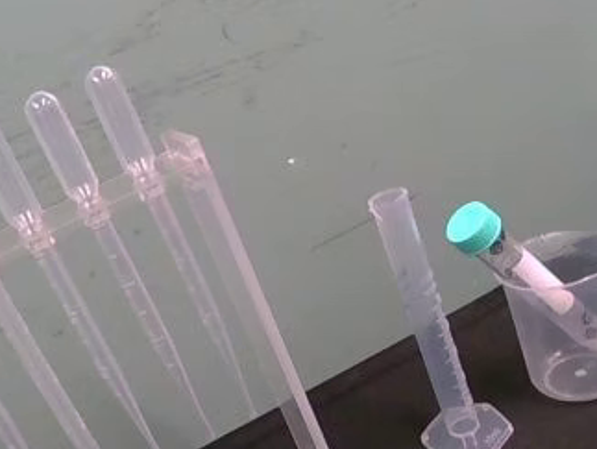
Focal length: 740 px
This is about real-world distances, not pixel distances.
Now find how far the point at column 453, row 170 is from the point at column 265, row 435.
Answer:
~388 mm
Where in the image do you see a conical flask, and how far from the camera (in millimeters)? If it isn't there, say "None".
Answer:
None
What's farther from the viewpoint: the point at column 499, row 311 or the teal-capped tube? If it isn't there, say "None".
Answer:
The farther one is the point at column 499, row 311.
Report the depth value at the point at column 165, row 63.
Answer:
585 mm from the camera.
